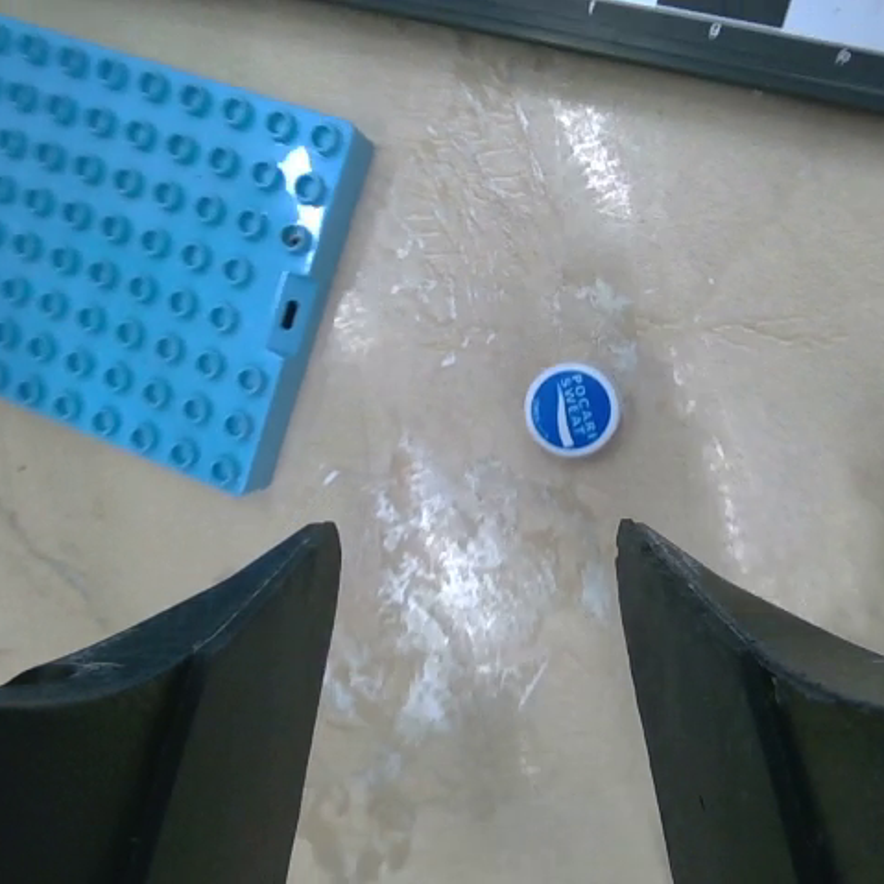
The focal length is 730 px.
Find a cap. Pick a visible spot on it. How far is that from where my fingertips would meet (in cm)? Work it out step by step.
Where the fingertips would meet: pixel (474, 539), depth: about 14.9 cm
Cap: pixel (571, 403), depth: about 22.2 cm
Forward = object depth - fingertip depth = 22.2 - 14.9 = 7.3 cm
Right of the fingertips: about 2.9 cm
Down from the fingertips: about -3.3 cm
Distance = sqrt(forward^2 + right^2 + down^2) = sqrt(7.3^2 + 2.9^2 + (-3.3)^2) = 8.5 cm
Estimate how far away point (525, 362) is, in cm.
23.9
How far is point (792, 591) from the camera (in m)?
0.228
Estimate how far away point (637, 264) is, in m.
0.229
